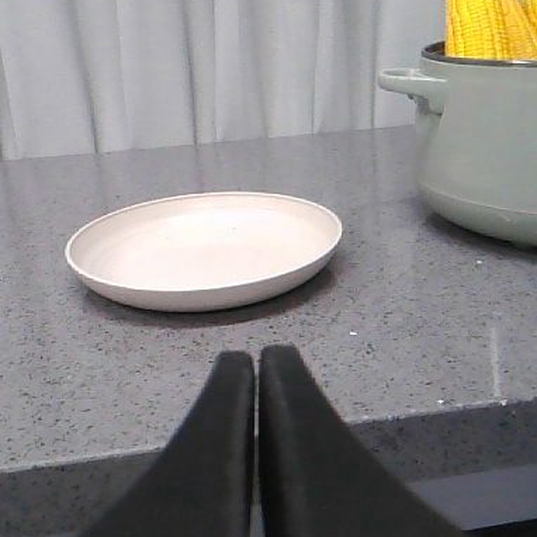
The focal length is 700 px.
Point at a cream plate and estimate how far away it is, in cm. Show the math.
Location: (211, 250)
Endpoints: (69, 264), (339, 239)
Span in pixels = sqrt((339 - 69)^2 + (264 - 239)^2) = 271 px
Actual span ≈ 18.4 cm
Distance from the camera = focal length * actual span / span in pixels = 700 * 18.4 / 271 = 47.5 cm
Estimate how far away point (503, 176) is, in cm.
46.5
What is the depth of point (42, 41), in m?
0.854
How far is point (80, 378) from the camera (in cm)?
37.5
